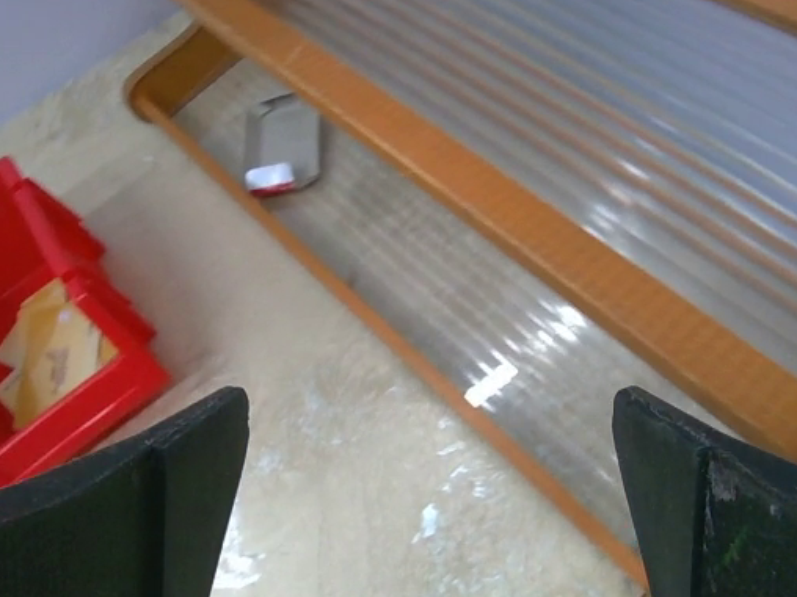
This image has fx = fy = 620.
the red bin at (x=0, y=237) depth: 41 centimeters
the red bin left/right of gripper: left
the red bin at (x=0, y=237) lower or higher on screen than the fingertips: higher
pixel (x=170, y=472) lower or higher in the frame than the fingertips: lower
